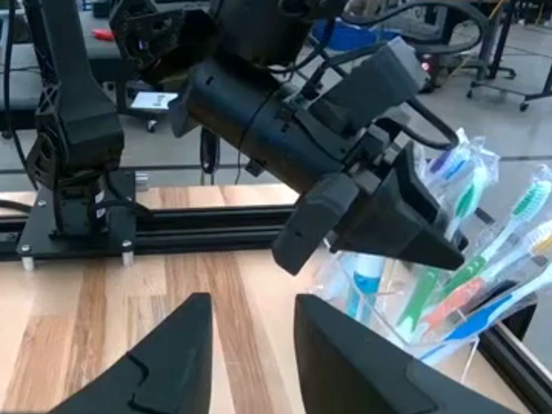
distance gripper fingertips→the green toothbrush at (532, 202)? approximately 286 millimeters
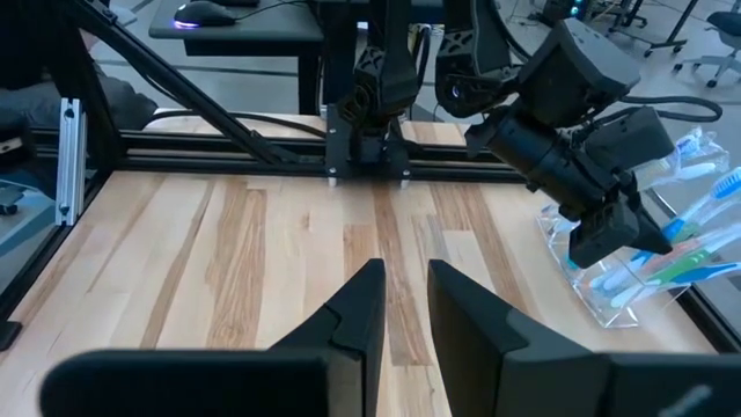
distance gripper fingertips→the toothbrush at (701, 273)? approximately 386 millimeters
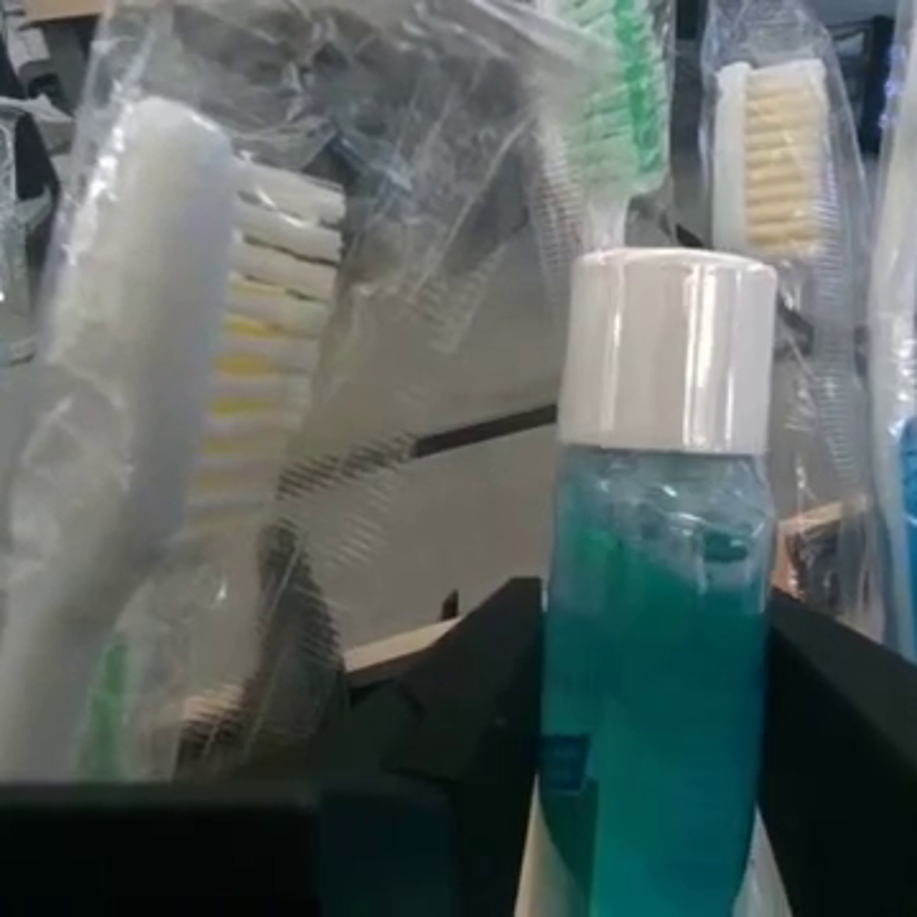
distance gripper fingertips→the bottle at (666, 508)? approximately 29 millimeters
